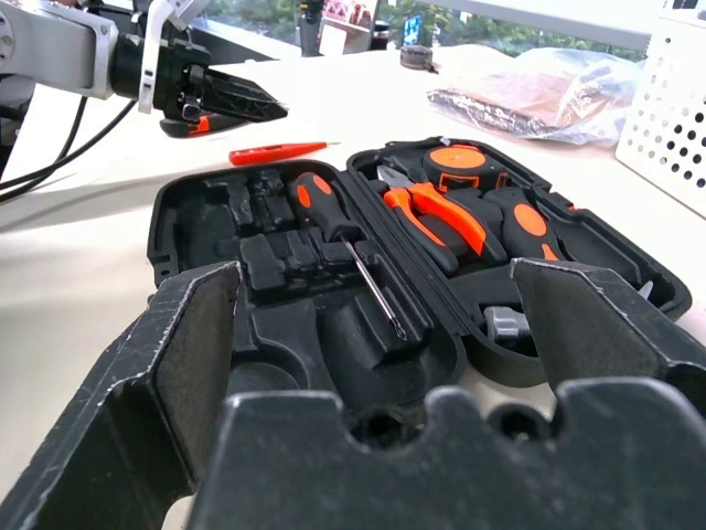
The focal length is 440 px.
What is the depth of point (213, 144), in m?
0.48
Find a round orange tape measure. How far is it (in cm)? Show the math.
Position in the image: (457, 166)
Edges: (425, 169), (502, 166)
Size in the image = √((502 - 425)² + (169 - 166)²) = 77 px
True size ≈ 6.5 cm
Distance = focal length × true size / size in the image = 440 × 6.5 / 77 = 37.1 cm
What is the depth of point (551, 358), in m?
0.09
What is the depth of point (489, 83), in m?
0.58
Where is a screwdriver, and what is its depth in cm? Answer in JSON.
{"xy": [314, 193], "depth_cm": 33.0}
